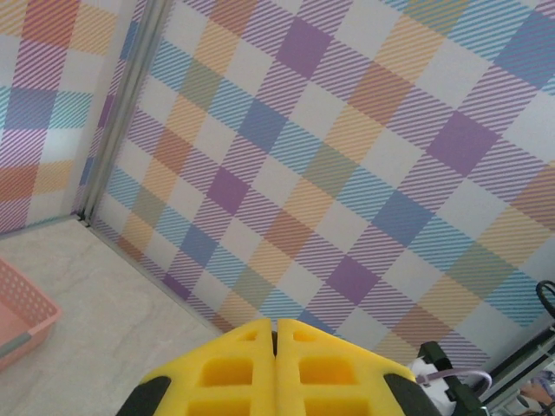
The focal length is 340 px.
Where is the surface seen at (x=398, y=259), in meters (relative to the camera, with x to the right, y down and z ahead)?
(0.262, 0.105, 0.706)

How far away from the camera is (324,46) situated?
65.3 centimetres

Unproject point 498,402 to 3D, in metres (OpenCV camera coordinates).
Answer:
(0.445, 0.382, 0.665)

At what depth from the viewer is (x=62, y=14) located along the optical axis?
0.597 meters

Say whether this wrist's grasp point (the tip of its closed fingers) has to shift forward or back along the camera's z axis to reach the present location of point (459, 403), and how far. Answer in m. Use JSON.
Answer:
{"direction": "forward", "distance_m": 0.297}

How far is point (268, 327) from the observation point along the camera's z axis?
0.278 ft

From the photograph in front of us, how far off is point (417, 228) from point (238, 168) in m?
0.404

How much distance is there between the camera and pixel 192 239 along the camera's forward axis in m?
0.880

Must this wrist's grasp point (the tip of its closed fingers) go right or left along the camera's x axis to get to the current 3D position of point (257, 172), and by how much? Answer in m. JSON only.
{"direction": "left", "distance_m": 0.034}

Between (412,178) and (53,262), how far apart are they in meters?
0.789

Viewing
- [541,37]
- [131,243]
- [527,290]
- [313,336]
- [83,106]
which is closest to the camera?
[313,336]

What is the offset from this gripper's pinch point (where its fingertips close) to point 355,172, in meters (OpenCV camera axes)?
(0.169, -0.109, 0.600)

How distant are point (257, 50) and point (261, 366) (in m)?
0.729

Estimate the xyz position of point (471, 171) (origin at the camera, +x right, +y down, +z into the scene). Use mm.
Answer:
(363, -70, 618)

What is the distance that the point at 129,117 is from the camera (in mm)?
847

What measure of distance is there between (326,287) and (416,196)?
0.283m

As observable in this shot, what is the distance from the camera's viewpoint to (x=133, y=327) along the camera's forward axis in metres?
0.726

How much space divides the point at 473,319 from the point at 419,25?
1.873 ft

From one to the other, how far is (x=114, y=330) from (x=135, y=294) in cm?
11.6

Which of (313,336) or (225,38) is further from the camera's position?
(225,38)

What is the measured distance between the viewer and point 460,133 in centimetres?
60.8

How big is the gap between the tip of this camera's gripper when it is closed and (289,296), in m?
0.747

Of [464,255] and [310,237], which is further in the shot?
[310,237]

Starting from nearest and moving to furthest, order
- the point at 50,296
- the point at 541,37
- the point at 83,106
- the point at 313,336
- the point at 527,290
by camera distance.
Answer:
the point at 313,336 < the point at 541,37 < the point at 527,290 < the point at 50,296 < the point at 83,106

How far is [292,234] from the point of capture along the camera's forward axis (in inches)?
30.59

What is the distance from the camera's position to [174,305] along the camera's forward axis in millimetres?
835

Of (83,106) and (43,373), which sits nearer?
(43,373)
